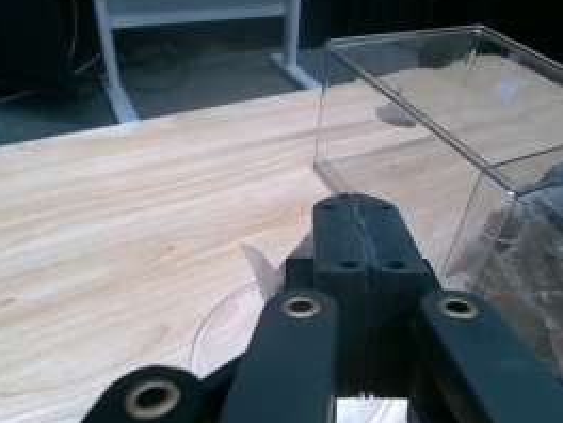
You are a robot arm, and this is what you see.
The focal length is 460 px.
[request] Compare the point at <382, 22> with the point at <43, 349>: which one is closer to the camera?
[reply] The point at <43, 349>
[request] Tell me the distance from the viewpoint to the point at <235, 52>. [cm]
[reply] Around 210.3 centimeters
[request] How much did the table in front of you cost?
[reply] Can't tell its price from a photo
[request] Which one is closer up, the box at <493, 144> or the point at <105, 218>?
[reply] The point at <105, 218>
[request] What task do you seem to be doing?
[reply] Possibly handling items on a table
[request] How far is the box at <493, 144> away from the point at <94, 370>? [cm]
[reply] Around 35.3 centimeters
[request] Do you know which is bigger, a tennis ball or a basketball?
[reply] A basketball
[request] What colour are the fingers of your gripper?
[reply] The gripper's fingers are black.
